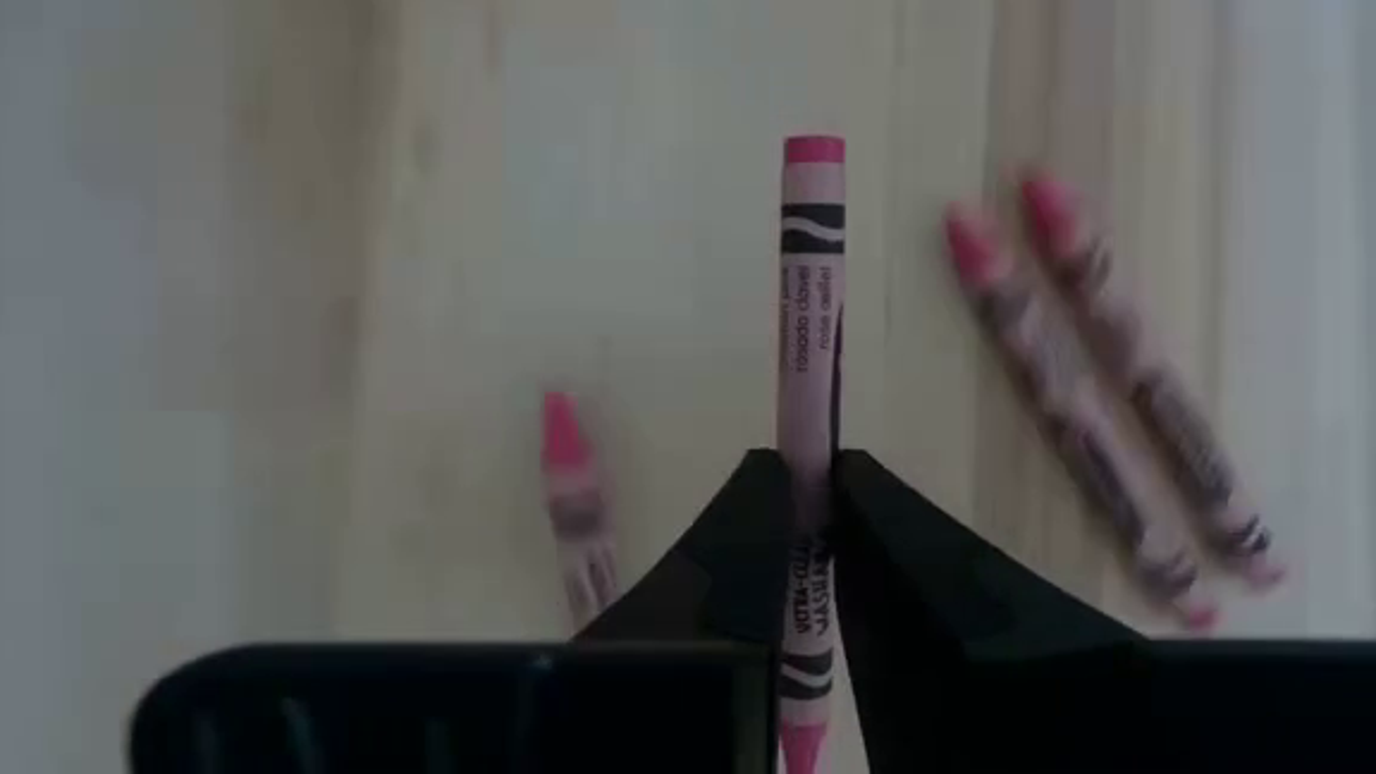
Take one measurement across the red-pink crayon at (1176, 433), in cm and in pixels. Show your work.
Actual size ≈ 9.3 cm
Endpoints: (1030, 175), (1261, 583)
Size in the image = √((1261 - 1030)² + (583 - 175)²) = 469 px
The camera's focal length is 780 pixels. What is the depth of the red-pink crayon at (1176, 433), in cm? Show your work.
Distance = focal length × actual size / size in the image = 780 × 9.3 / 469 = 15.5 cm
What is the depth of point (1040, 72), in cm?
14.9
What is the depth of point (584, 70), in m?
0.134
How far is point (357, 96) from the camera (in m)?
0.128
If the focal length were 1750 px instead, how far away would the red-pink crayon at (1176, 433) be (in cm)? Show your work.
Distance = focal length × actual size / size in the image = 1750 × 9.3 / 469 = 34.7 cm
